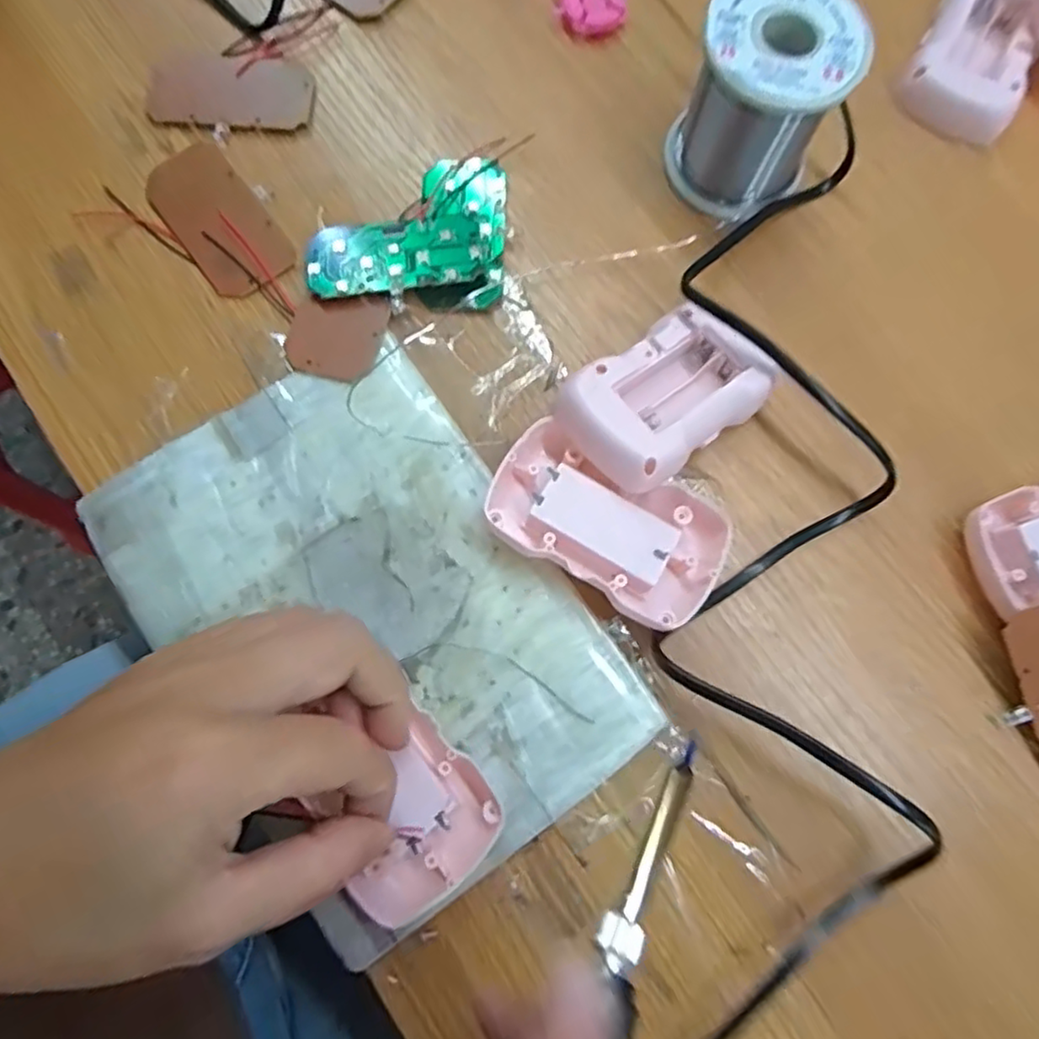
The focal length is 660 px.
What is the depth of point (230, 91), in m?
0.305
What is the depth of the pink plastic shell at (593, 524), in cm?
25.3
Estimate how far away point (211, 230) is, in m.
0.288
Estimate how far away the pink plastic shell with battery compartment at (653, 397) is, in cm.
26.0
